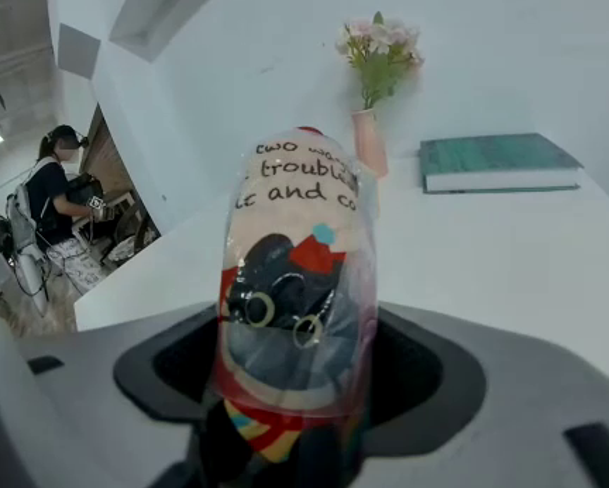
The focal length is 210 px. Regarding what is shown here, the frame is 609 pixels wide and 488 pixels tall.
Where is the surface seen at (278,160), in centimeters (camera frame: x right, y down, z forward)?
(-1.2, -4.0, 9.5)

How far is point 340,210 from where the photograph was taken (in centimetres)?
8.9

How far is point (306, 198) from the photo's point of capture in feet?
0.29

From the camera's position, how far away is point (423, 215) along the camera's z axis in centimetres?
26.7

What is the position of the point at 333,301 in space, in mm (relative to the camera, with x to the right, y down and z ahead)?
(10, 20, 76)

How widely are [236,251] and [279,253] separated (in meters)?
0.02

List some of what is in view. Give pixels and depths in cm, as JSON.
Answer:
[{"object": "umbrella", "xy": [298, 295], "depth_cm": 7.4}]

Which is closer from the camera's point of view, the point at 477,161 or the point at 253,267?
the point at 253,267

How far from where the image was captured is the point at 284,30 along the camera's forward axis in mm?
340

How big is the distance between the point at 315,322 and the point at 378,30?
0.37m

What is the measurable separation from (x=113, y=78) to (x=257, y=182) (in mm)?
1031

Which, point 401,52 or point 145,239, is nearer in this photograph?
point 401,52

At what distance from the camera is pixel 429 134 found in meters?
0.38

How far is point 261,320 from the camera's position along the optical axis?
73 millimetres

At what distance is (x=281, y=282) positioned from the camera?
0.245 ft

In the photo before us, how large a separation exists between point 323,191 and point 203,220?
0.44m

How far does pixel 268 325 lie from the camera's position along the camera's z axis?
2.87 inches

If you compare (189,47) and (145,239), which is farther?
(145,239)
